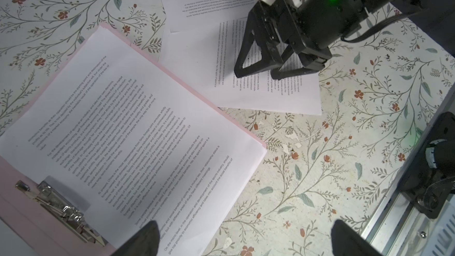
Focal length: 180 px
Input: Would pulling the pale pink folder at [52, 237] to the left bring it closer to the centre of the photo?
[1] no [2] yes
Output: [1]
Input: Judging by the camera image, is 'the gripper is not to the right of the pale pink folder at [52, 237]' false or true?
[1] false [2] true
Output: [1]
